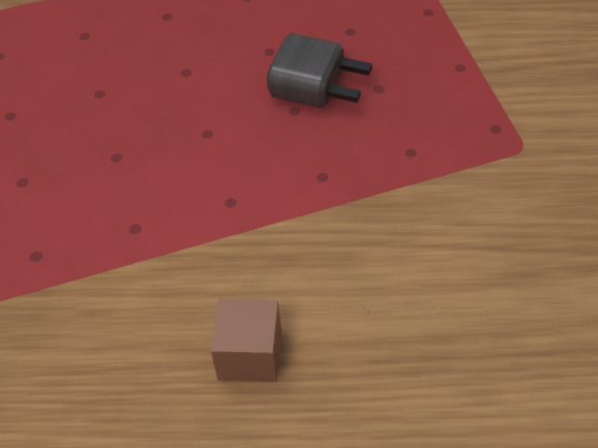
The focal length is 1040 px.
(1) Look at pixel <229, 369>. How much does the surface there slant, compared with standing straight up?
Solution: 0 degrees
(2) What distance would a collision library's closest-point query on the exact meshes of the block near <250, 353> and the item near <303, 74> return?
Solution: 6 inches
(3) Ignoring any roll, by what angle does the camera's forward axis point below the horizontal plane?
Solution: 54 degrees
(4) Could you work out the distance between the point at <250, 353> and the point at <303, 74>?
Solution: 7 inches
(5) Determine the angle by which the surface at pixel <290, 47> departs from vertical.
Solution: 90 degrees
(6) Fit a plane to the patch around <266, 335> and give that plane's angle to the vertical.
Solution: 90 degrees
